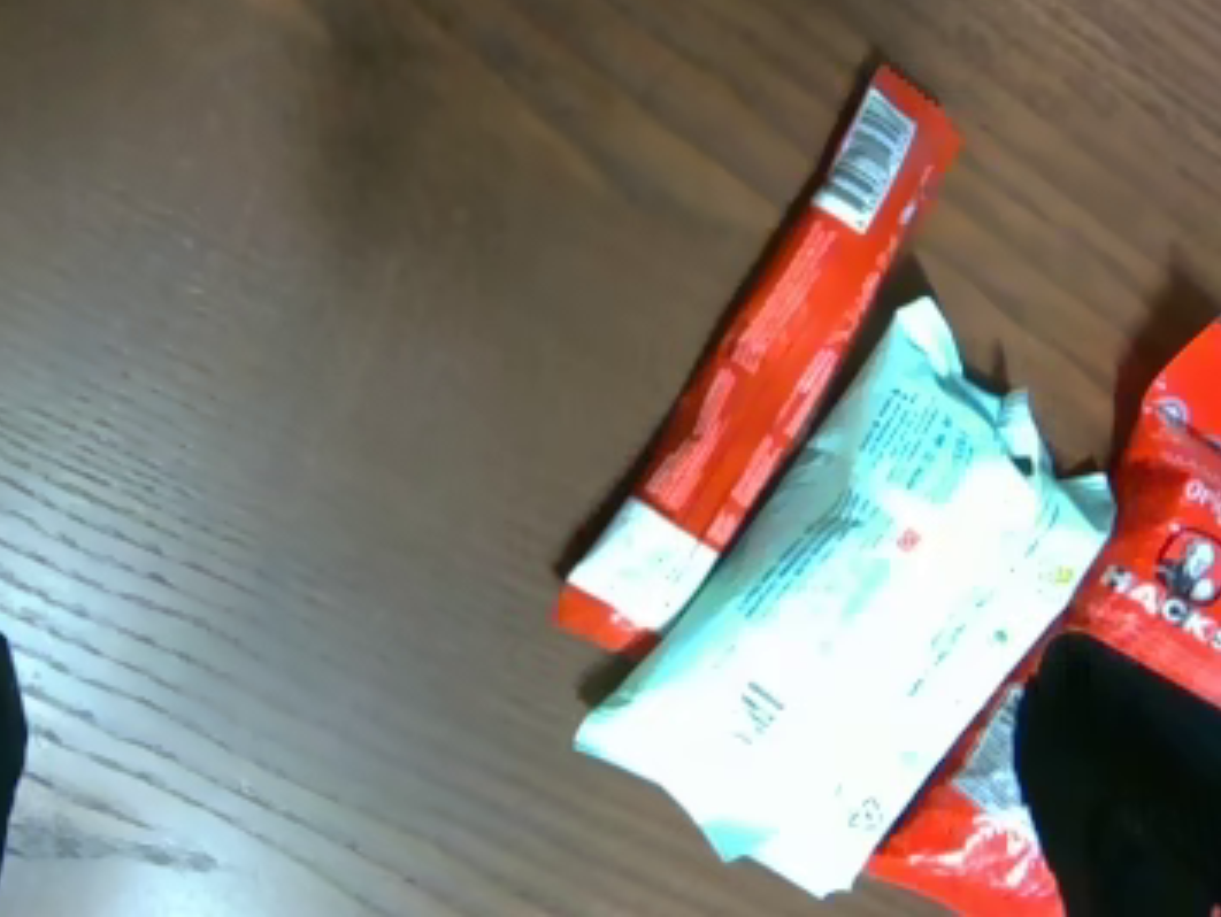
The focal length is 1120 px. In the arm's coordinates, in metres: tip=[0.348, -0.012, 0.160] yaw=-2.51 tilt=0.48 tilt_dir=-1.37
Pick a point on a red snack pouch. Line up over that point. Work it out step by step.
Red snack pouch: at (760, 384)
Where the gripper would land: (350, 428)
Offset right in the image ≈ 0.096 m
Offset up in the image ≈ 0.010 m
Image right, in the arm's axes = (cos(yaw), sin(yaw)) = (cos(-2.51), sin(-2.51)) = (-0.807, -0.590)
Image up, in the arm's axes = (-sin(yaw), cos(yaw)) = (0.590, -0.807)
Move = offset right · image right + offset up · image up = 0.096 · (-0.807, -0.590) + 0.010 · (0.590, -0.807) = (-0.072, -0.065) m
New position = tip + move = (0.348, -0.012) + (-0.072, -0.065) = (0.276, -0.077) m
Distance to move = √((-0.072)² + (-0.065)²) = 0.097 m
Lined up before moving (within 0.02 m)? 0.097 ≥ 0.02, so no
